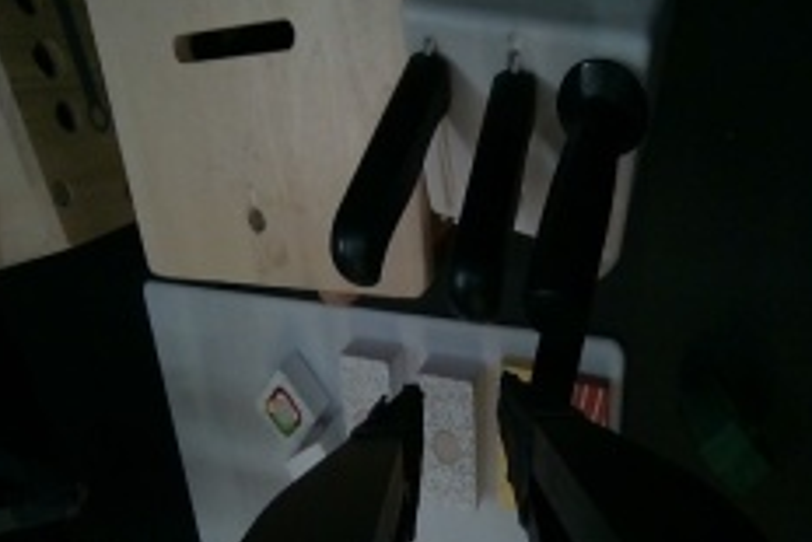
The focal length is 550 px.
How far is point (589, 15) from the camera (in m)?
0.136
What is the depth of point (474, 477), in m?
0.337
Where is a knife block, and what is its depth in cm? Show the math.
Position in the image: (512, 162)
Edge pixels: (408, 71), (644, 123)
Span in the image = sqrt((644 - 408)**2 + (123 - 71)**2) = 242 px
Physical span ~ 6.3 cm
Depth = focal length * physical span / span in the image = 550 * 6.3 / 242 = 14.3 cm
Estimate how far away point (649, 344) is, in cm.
29.3
